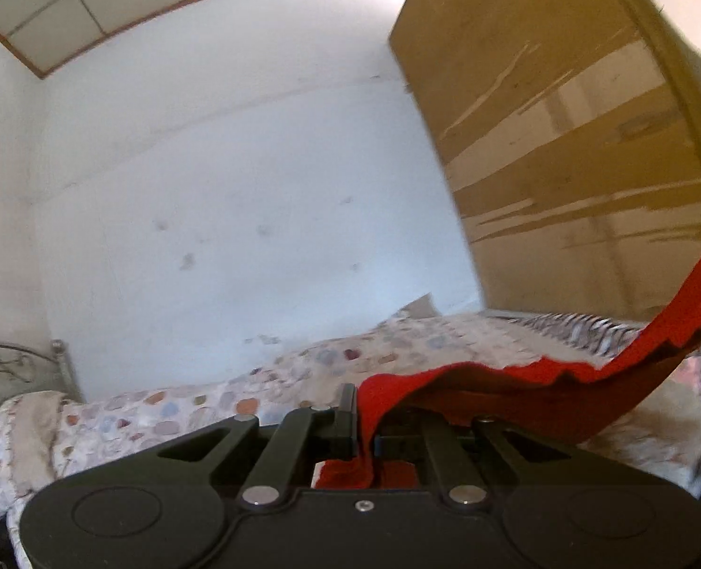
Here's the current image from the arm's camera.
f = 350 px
From where the picture was taken, the surface at (x=131, y=195) is about 5.2 feet away.
The surface at (x=260, y=60) appears at a camera distance of 5.5 feet.
Comparing the surface at (x=530, y=97) and the surface at (x=329, y=292), the smaller distance from the camera belongs to the surface at (x=530, y=97).
